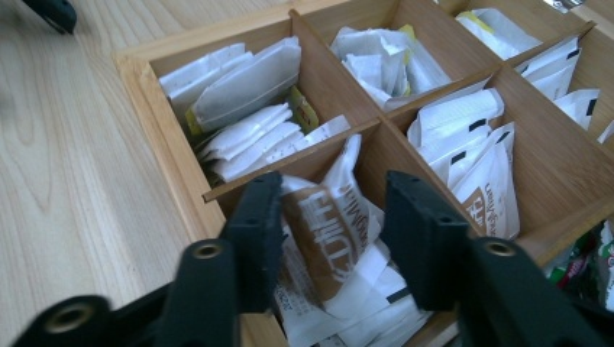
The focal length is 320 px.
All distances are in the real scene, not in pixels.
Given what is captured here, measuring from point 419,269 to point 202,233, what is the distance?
0.204ft

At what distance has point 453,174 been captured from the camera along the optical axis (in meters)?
0.128

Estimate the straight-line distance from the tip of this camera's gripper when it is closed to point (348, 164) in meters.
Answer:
0.016

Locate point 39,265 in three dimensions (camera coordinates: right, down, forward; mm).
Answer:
(-133, 46, 156)

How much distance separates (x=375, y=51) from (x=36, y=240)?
19.9 cm

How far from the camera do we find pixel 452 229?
0.068 meters

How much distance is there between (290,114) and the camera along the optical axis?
14.8cm

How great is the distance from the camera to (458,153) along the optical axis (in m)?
0.130

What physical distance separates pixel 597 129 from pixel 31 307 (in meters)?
0.308

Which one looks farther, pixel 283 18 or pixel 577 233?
pixel 283 18

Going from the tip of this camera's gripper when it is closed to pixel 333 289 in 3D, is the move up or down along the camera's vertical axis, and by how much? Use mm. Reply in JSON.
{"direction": "down", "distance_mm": 34}

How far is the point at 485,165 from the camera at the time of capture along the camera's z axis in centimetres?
13.3

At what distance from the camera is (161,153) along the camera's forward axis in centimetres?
10.7

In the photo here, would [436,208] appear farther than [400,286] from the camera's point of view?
No

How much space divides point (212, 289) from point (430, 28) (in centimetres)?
16.9

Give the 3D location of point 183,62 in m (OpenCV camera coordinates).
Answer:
(-0.052, -0.046, 0.131)

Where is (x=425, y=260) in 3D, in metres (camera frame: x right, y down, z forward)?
(0.027, 0.020, 0.071)

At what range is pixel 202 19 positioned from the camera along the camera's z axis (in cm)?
25.1

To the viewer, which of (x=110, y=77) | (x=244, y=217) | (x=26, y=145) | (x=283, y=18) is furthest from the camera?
(x=110, y=77)

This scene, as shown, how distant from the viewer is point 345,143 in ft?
0.383

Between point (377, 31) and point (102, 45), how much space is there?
0.201m

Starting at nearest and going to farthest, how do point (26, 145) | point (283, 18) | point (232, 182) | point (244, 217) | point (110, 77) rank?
point (244, 217), point (232, 182), point (283, 18), point (26, 145), point (110, 77)

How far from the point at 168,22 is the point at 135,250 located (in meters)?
0.182

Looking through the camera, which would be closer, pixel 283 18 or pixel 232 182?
pixel 232 182

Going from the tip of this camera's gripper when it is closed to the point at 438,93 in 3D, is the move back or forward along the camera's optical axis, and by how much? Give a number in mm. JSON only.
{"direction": "forward", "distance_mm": 18}

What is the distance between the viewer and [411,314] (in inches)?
4.25

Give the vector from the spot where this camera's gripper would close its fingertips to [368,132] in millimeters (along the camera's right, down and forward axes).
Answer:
(15, -22, 9)
